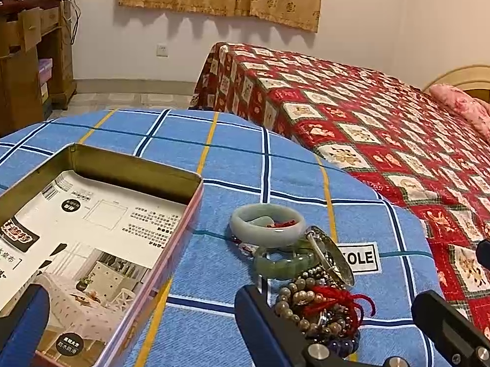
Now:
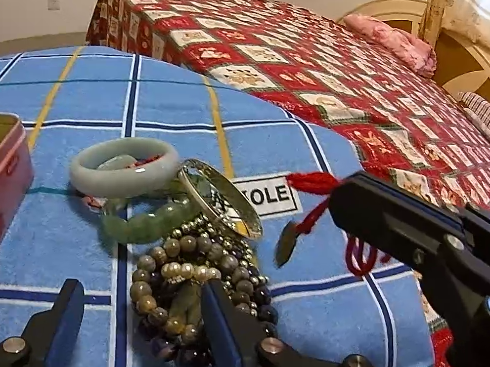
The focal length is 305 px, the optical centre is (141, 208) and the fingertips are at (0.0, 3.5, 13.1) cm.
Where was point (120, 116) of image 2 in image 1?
[259, 184]
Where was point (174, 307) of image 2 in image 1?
[303, 319]
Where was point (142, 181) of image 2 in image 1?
[281, 238]
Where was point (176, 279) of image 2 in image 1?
[301, 302]
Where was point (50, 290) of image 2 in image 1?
[217, 303]
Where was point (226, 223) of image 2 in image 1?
[335, 272]
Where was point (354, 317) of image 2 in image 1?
[407, 345]
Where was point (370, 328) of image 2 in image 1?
[416, 355]
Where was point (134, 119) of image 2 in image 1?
[269, 188]
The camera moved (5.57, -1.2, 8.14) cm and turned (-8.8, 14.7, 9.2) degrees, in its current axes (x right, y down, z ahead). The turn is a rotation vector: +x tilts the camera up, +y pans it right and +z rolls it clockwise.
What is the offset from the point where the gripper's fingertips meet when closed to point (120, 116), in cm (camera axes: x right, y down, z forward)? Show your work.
Match in image 1: (259, 184)
Lens distortion: too large to triangulate
Depth by eye: about 26.1 cm
Right of the camera: about -1.8 cm
Down from the camera: about -8.2 cm
Offset = (right, down, depth) - fingertips = (-1.8, -8.2, 26.1) - (0.0, 3.5, 13.1) = (-1.8, -11.7, 13.0) cm
Between the fingers? no
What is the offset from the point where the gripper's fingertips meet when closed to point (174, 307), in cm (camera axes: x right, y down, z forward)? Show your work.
Match in image 1: (303, 319)
Lens distortion: too large to triangulate
Depth by eye: about 12.9 cm
Right of the camera: about 1.5 cm
Down from the camera: about 4.4 cm
Offset = (right, down, depth) - fingertips = (1.5, 4.4, 12.9) - (0.0, 3.5, 13.1) = (1.5, 0.9, -0.2) cm
Between the fingers? yes
